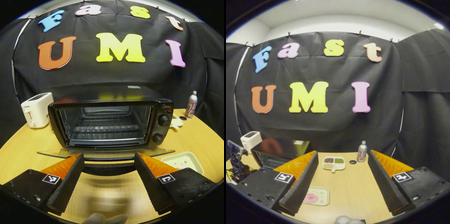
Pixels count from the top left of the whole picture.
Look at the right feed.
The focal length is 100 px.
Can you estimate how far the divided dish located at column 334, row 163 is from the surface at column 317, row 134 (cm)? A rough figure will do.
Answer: Around 33 centimetres, point to point.
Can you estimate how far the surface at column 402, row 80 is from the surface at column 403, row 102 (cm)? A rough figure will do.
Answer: Around 23 centimetres, point to point.
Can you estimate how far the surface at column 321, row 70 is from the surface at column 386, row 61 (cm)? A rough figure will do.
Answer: Around 61 centimetres, point to point.
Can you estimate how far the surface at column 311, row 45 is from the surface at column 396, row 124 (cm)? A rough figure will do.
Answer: Around 121 centimetres, point to point.
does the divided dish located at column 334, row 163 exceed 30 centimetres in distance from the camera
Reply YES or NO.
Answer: YES
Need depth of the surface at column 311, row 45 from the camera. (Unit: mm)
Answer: Around 756 millimetres.
